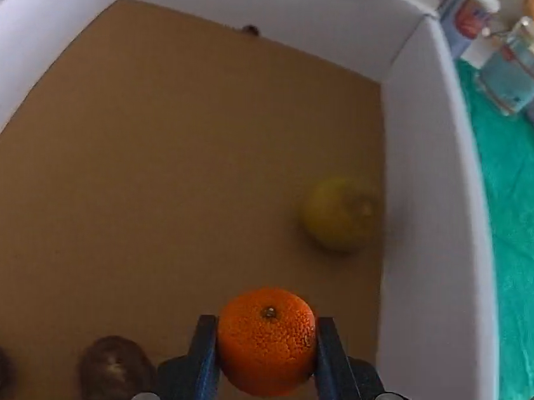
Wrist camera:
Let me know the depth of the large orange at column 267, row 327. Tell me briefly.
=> The range from the camera to the large orange at column 267, row 327 is 10.8 centimeters.
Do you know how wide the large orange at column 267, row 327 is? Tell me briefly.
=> For the large orange at column 267, row 327, the width is 2.7 centimeters.
